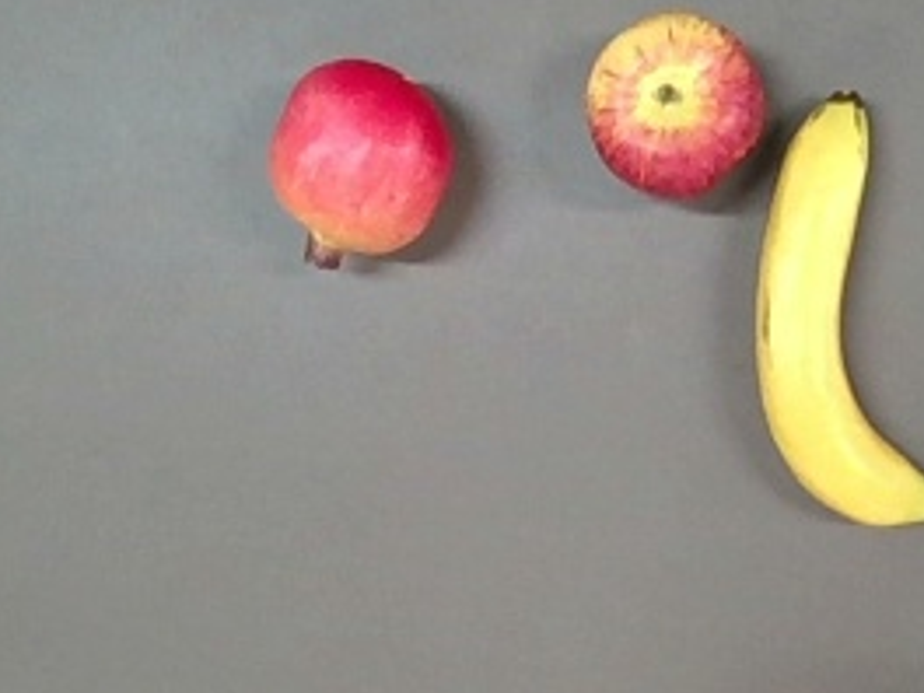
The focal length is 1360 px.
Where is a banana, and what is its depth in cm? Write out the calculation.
Pixel: (813, 330)
Opposite edges: (784, 162), (897, 526)
Apparent size = √((897 - 784)² + (526 - 162)²) = 381 px
True size ≈ 16.4 cm
Distance = focal length × true size / apparent size = 1360 × 16.4 / 381 = 58.5 cm
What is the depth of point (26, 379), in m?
0.654
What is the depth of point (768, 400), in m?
0.583
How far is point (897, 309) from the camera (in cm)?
60.5
